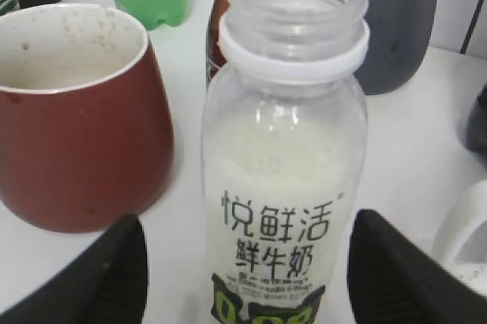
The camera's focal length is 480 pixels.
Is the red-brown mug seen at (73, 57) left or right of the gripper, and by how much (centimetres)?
Maybe 9.0 centimeters left.

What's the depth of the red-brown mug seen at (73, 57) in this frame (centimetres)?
The camera is 25.2 centimeters from the red-brown mug seen at (73, 57).

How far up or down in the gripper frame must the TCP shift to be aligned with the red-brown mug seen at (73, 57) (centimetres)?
About 1.4 centimeters up.

